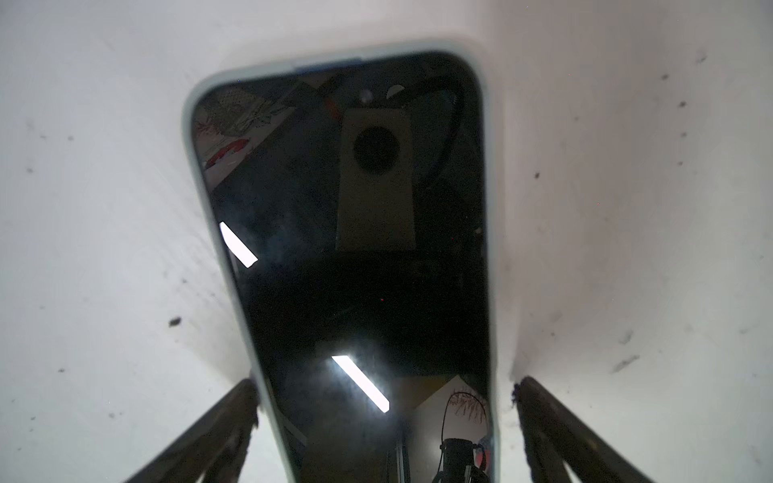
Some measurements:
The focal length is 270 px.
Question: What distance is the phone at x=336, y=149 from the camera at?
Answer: 7.7 centimeters

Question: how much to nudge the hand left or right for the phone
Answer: left by 1.3 centimeters

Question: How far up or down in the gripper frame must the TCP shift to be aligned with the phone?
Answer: up by 7.3 centimeters

